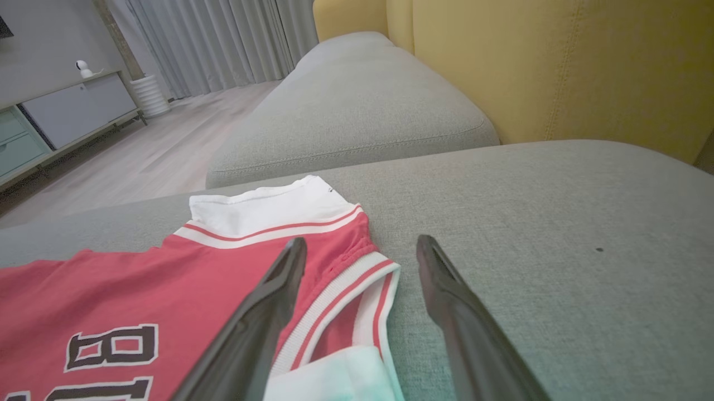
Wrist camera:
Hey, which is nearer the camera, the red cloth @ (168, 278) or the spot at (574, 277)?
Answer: the spot at (574, 277)
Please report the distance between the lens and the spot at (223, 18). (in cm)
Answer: about 291.3cm
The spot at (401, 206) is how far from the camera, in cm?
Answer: about 23.3cm
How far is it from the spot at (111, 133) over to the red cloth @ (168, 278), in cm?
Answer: about 331.5cm
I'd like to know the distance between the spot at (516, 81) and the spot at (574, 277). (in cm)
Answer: about 42.0cm
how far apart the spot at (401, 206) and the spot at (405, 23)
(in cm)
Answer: about 152.2cm
